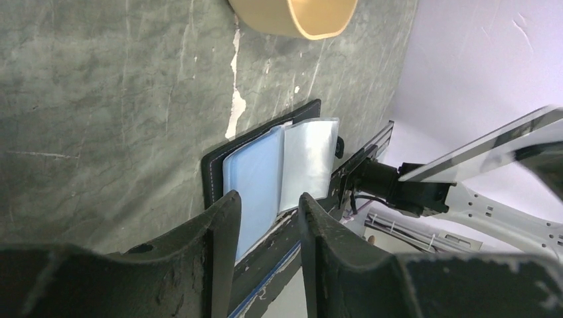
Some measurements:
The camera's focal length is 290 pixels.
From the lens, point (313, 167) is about 0.263 meters away.
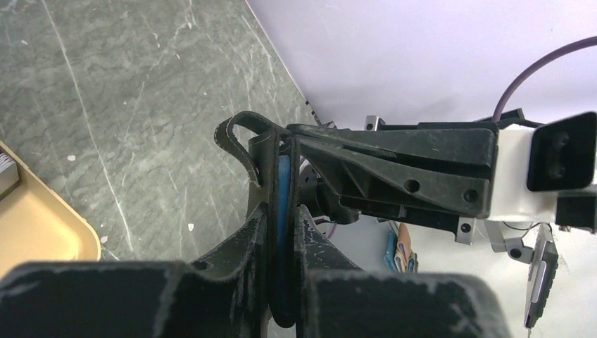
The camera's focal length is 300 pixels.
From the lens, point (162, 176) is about 0.401 meters away.
